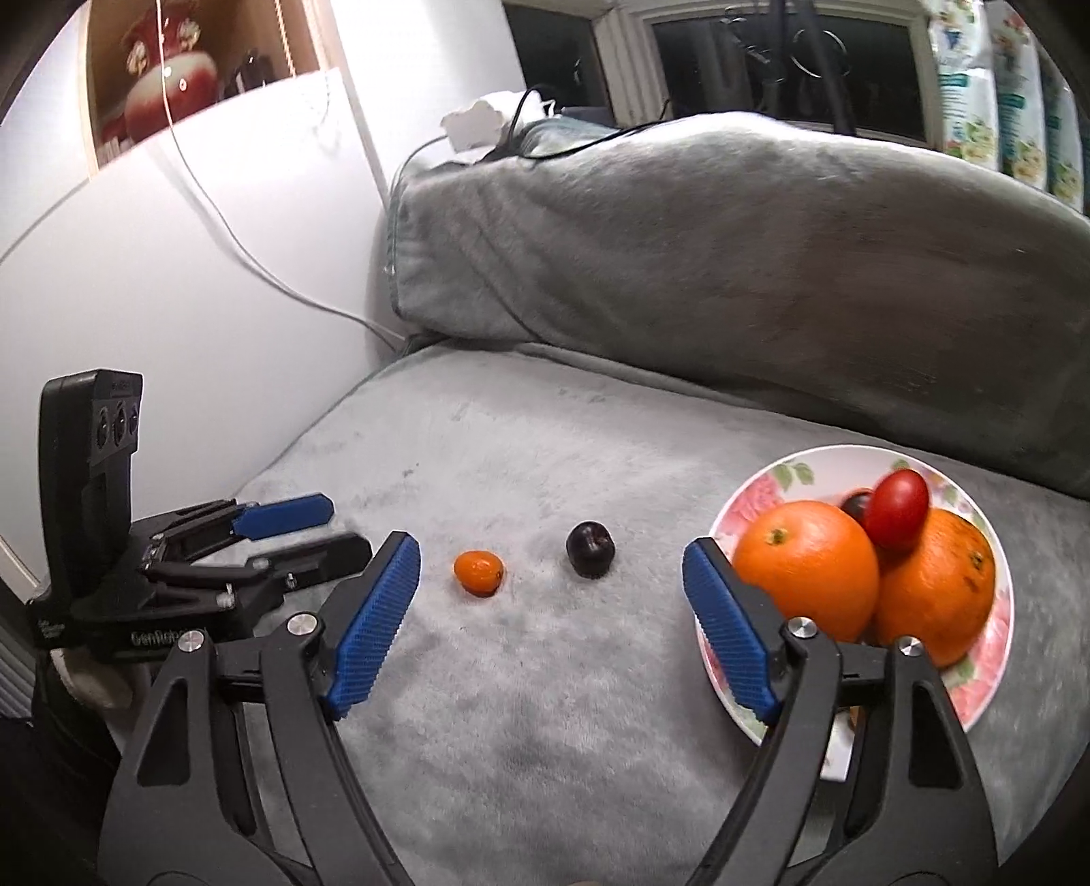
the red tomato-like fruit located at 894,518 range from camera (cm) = 12
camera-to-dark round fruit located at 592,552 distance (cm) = 21
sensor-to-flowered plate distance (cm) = 20
